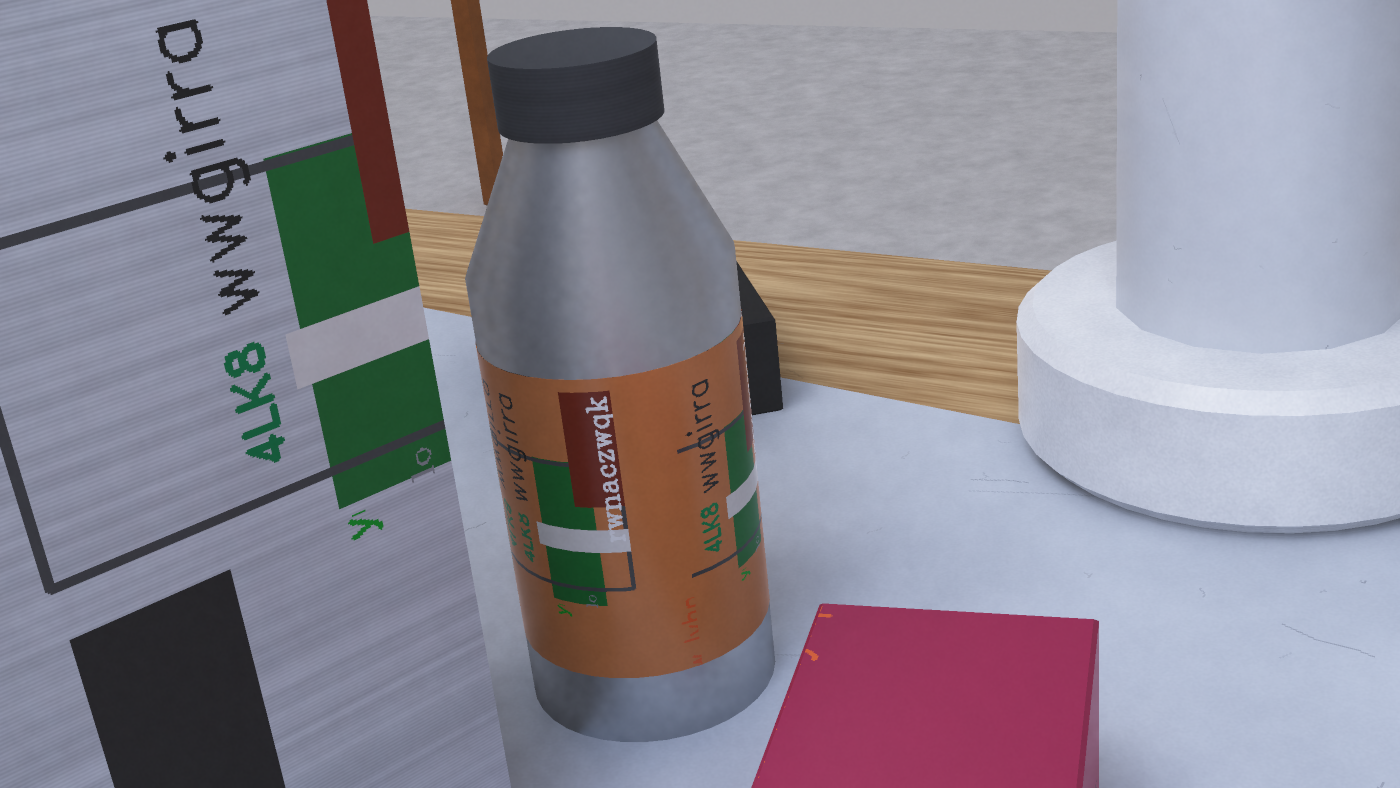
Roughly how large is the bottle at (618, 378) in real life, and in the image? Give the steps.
Real size ≈ 13.5 cm
Opposite edges: (562, 31), (676, 737)
Size in pixels = √((676 − 562)² + (737 − 31)²) = 715 px
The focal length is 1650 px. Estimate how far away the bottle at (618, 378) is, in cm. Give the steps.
Distance from the camera = focal length × real size / size in pixels = 1650 × 13.5 / 715 = 31.2 cm
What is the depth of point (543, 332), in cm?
28.8
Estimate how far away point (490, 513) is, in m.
0.41
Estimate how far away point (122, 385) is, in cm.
21.8
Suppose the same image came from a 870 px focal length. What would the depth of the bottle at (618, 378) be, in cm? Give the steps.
Distance from the camera = focal length × real size / size in pixels = 870 × 13.5 / 715 = 16.4 cm
